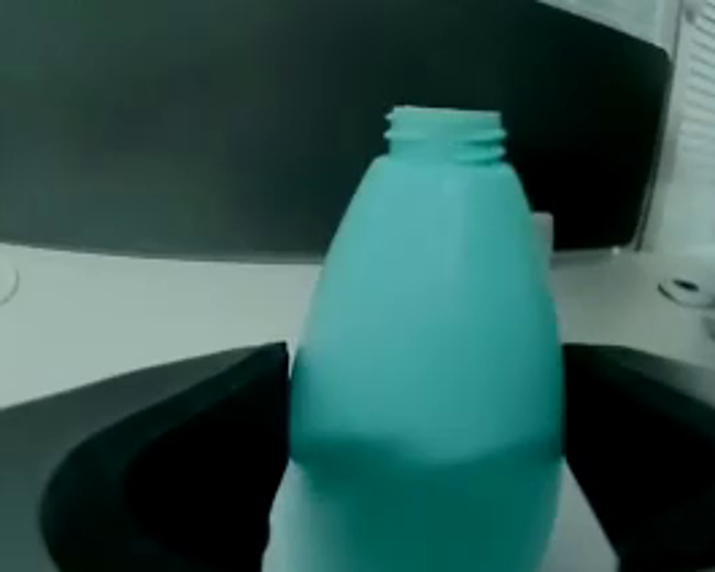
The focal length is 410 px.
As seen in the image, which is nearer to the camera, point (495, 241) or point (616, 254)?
point (495, 241)

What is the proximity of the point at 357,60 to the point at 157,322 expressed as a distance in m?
0.224

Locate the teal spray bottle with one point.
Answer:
(430, 406)

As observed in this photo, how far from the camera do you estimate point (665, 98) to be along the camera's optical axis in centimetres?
37.3

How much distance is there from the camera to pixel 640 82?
1.083ft

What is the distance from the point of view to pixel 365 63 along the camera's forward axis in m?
0.271

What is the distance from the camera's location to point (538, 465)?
8.0cm

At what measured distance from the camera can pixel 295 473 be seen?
9.0 centimetres

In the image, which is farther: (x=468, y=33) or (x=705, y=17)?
(x=705, y=17)

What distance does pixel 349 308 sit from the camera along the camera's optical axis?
80mm

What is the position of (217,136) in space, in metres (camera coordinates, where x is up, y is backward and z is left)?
(0.103, -0.278, 0.104)

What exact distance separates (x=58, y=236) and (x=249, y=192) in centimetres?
15.4

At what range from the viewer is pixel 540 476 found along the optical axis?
8.2cm

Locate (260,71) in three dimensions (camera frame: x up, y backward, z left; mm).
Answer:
(147, -261, 74)

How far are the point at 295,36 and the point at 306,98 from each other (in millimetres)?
46

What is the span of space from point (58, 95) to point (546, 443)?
0.335 m

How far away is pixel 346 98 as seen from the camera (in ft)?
0.923

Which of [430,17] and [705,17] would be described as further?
[705,17]
